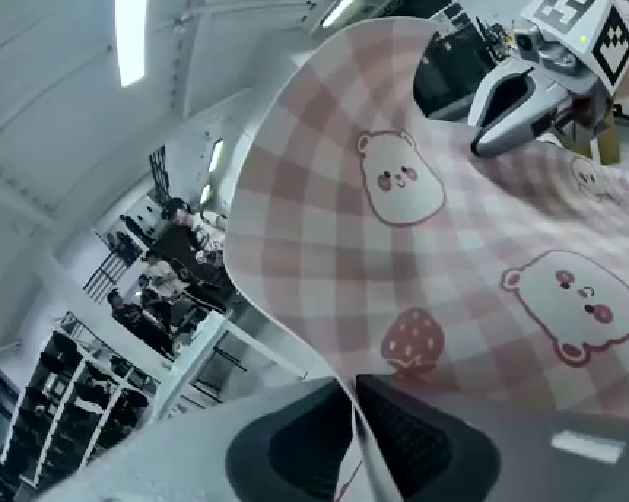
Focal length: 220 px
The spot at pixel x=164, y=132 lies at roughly 2.53 metres from the camera.
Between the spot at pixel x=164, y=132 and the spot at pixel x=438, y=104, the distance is 5.18 metres.
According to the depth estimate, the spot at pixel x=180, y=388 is 1.04 metres from the camera.
